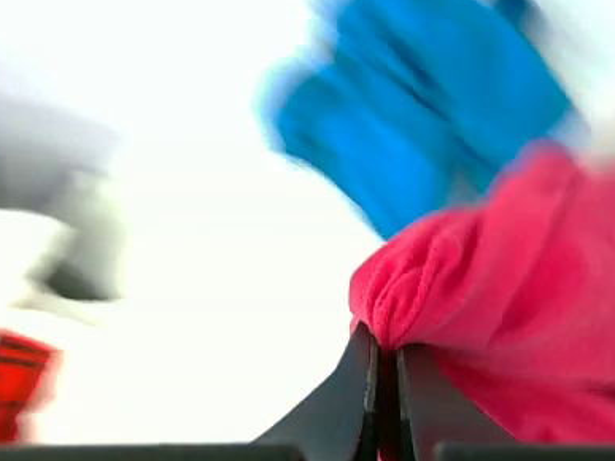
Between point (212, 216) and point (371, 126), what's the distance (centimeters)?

about 28.3 cm

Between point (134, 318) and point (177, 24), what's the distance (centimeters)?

about 31.6 cm

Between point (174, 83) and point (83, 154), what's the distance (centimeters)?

about 14.8 cm

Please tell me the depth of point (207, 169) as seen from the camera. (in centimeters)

about 71.6 cm

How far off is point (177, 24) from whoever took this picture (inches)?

about 24.7 in

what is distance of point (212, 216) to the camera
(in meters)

about 0.686 m

